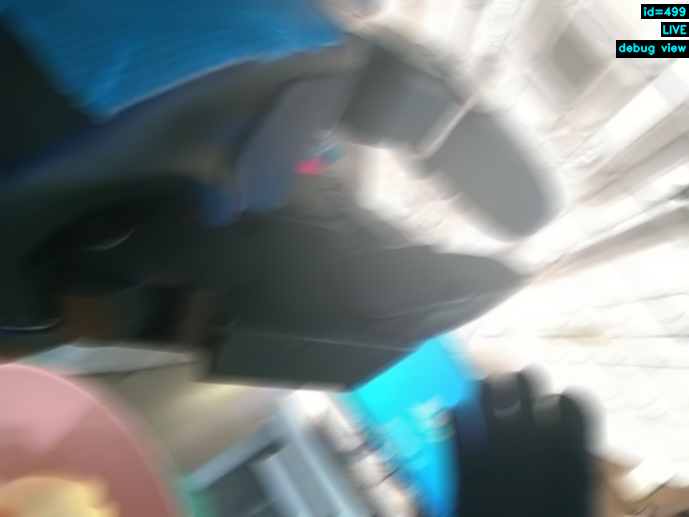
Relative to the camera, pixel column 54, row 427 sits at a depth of 258 mm.
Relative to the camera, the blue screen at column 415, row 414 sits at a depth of 1153 mm.
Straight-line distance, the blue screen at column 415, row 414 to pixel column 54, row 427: 1021 mm.
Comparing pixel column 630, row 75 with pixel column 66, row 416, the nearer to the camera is pixel column 66, row 416.
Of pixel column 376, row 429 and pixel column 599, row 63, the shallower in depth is pixel column 376, row 429.
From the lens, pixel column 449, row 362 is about 1183 mm away.
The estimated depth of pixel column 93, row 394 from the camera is 268 mm.
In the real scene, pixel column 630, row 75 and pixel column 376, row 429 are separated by 2324 mm, point to point.
